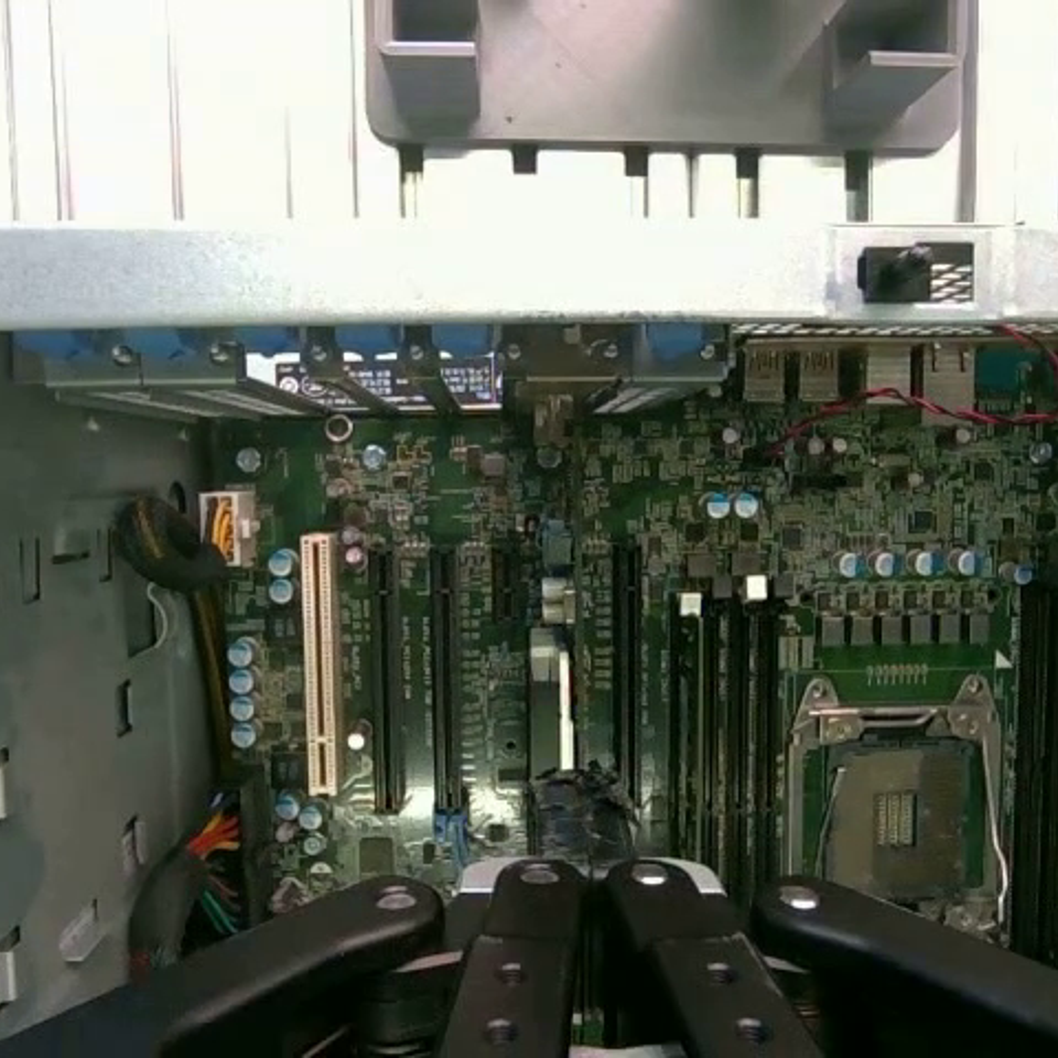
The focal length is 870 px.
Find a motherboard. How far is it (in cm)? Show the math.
Pixel: (706, 627)
Endpoints: (229, 636), (1033, 643)
Size in the image = sqrt((1033 - 229)^2 + (643 - 636)^2) = 804 px
Real size ≈ 27.7 cm
Depth = focal length * real size / size in the image = 870 * 27.7 / 804 = 30.0 cm
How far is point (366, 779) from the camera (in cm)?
29.6
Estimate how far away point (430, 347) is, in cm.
17.9
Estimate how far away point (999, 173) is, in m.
0.311
